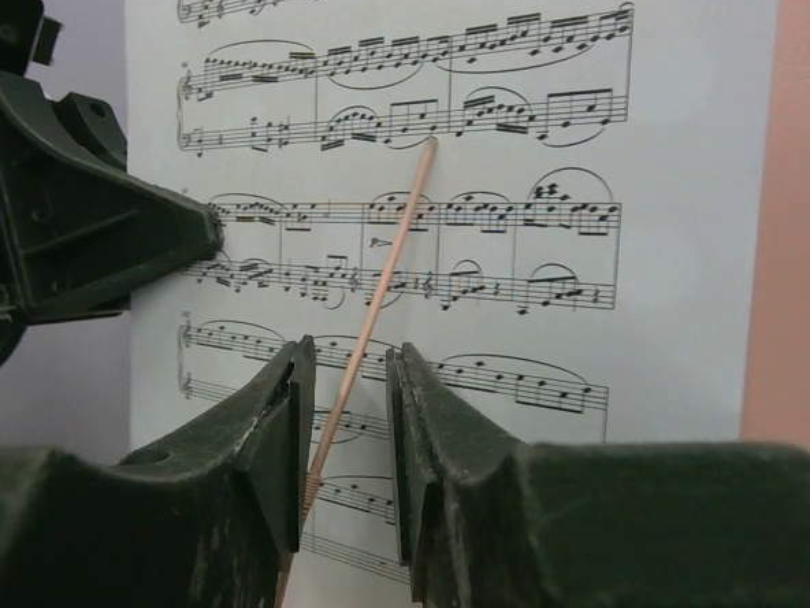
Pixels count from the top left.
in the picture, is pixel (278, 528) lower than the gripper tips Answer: Yes.
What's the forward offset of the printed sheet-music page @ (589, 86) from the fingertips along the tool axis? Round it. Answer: Approximately 4 cm.
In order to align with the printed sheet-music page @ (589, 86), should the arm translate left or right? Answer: Right, judging by the image.
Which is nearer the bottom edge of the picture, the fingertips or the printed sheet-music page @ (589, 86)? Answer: The fingertips are closer to the bottom edge than the printed sheet-music page @ (589, 86).
